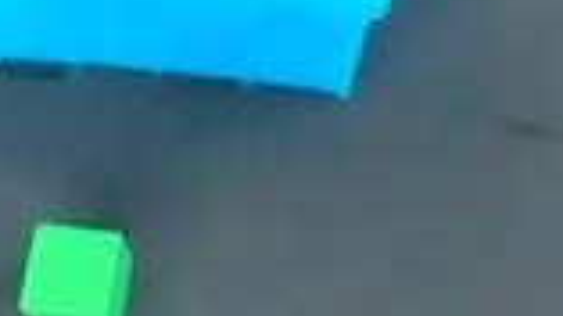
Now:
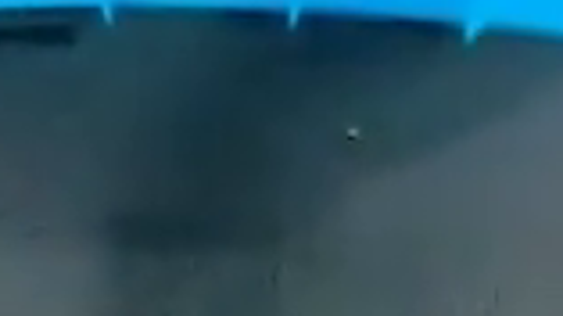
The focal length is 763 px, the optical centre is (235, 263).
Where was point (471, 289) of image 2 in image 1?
[229, 209]
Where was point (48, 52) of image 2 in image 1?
[48, 84]
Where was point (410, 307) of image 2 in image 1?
[196, 214]
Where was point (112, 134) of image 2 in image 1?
[71, 124]
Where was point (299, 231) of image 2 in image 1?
[148, 175]
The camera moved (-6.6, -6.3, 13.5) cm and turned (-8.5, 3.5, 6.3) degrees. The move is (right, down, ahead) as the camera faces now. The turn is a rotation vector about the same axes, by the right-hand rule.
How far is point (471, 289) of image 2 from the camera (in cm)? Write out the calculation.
Match in image 1: (229, 209)
Lens distortion: too large to triangulate
Depth ≈ 13.4 cm
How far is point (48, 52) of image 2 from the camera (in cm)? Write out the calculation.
Match in image 1: (48, 84)
Lens distortion: too large to triangulate
Depth ≈ 13.7 cm
